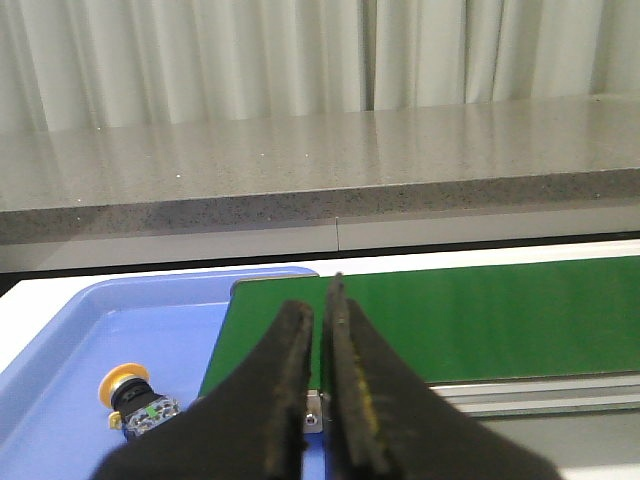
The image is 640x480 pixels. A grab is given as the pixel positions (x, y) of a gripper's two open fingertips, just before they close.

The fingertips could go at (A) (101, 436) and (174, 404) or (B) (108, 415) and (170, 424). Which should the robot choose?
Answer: A

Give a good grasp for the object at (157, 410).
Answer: [[114, 463], [155, 380]]

